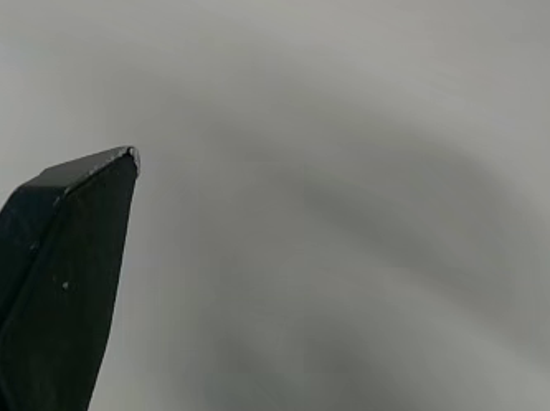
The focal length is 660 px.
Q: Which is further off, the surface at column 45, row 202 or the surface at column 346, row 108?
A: The surface at column 346, row 108
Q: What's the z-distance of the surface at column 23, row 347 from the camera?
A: 6.6 cm
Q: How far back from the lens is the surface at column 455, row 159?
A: 16.9 cm
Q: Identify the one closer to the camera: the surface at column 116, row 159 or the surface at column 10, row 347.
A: The surface at column 10, row 347
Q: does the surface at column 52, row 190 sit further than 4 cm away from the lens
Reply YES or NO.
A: YES
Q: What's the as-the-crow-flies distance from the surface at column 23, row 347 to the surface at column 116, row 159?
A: 3.7 cm
